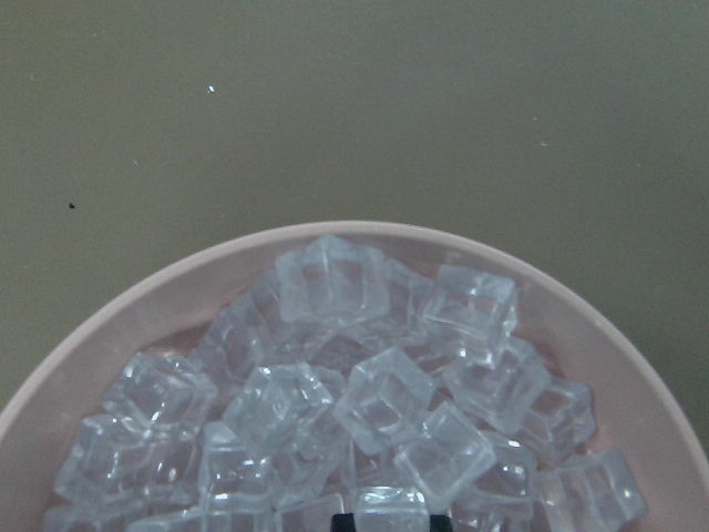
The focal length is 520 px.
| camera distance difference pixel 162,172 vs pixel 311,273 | 9.5 cm |
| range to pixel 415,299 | 14.5 cm |
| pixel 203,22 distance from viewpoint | 24.1 cm |
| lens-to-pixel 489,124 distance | 24.6 cm |
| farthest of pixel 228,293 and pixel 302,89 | pixel 302,89 |
